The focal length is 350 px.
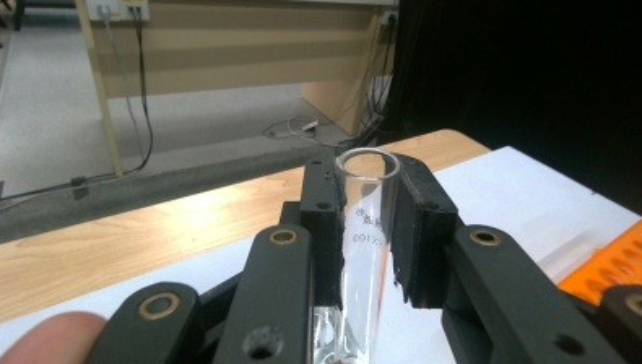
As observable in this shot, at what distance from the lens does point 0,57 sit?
230.7cm

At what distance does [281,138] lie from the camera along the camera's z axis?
6.056 ft

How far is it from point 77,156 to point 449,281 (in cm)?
178.4

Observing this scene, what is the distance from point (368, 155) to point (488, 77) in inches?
50.36

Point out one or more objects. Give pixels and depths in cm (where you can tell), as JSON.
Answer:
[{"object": "wooden desk", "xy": [226, 39], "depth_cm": 135.6}, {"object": "clear glass test tube", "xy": [364, 228]}]

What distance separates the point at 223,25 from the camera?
4.325 ft

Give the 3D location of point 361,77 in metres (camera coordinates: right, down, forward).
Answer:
(0.203, -0.522, 1.750)

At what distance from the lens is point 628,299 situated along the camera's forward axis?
0.061 metres

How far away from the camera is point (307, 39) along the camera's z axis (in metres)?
1.530

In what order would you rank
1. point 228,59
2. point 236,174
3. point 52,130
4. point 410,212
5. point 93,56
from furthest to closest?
point 52,130 > point 236,174 > point 228,59 > point 93,56 > point 410,212

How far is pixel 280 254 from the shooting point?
2.72 inches

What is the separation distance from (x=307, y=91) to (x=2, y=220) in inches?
63.03

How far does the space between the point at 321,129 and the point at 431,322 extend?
1.762 m

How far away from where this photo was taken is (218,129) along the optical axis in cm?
185.4

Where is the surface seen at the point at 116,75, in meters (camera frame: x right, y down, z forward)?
(-0.709, -0.369, 1.221)

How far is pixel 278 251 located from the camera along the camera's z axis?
7.0 centimetres

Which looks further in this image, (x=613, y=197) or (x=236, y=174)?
(x=236, y=174)

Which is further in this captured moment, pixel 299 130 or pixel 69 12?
pixel 69 12
